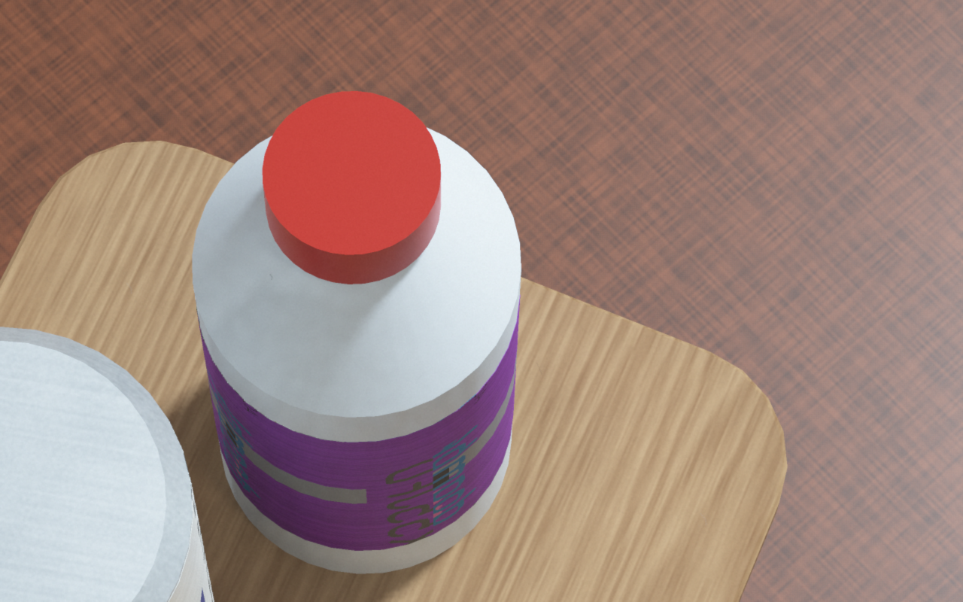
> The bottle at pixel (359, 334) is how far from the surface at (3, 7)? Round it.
Approximately 33 cm
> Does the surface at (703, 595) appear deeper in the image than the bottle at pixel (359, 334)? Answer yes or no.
Yes
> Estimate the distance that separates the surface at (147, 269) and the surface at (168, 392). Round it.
Approximately 3 cm
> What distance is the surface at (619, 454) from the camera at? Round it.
Approximately 72 cm
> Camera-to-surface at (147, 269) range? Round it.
Approximately 74 cm
